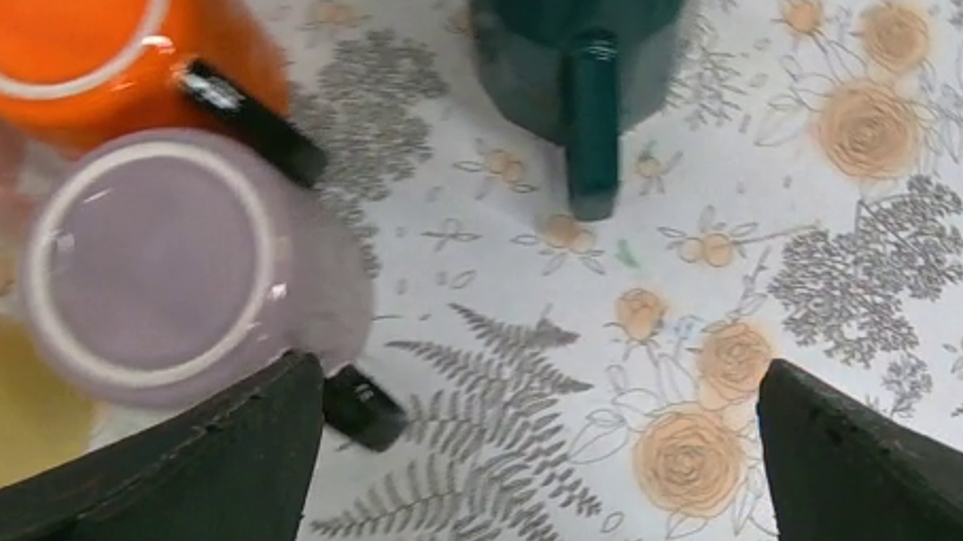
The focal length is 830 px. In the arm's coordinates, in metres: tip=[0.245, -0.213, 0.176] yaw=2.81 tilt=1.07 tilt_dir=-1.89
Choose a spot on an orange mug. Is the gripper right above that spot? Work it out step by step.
Orange mug: at (83, 22)
Where the gripper would land: (548, 414)
Error right in the image ≈ -0.140 m
Error up in the image ≈ 0.112 m
Image right, in the arm's axes = (cos(yaw), sin(yaw)) = (cos(2.81), sin(2.81)) = (-0.946, 0.326)
Image up, in the arm's axes = (-sin(yaw), cos(yaw)) = (-0.326, -0.946)
Move = error right * image right + error up * image up = -0.140 * (-0.946, 0.326) + 0.112 * (-0.326, -0.946) = (0.096, -0.152) m
New position = tip + move = (0.245, -0.213) + (0.096, -0.152) = (0.341, -0.365) m
Length of the move = sqrt(0.096^2 + (-0.152)^2) = 0.180 m
Lined up (within 0.02 m)? 0.180 >= 0.02, so no
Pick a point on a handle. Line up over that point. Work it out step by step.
Handle: at (592, 100)
Where the gripper would land: (548, 414)
Error right in the image ≈ 0.014 m
Error up in the image ≈ 0.092 m
Image right, in the arm's axes = (cos(yaw), sin(yaw)) = (cos(2.81), sin(2.81)) = (-0.946, 0.326)
Image up, in the arm's axes = (-sin(yaw), cos(yaw)) = (-0.326, -0.946)
Move = error right * image right + error up * image up = 0.014 * (-0.946, 0.326) + 0.092 * (-0.326, -0.946) = (-0.043, -0.082) m
New position = tip + move = (0.245, -0.213) + (-0.043, -0.082) = (0.202, -0.295) m
Length of the move = sqrt((-0.043)^2 + (-0.082)^2) = 0.093 m
Lined up to begin with (within 0.02 m)? 0.093 >= 0.02, so no
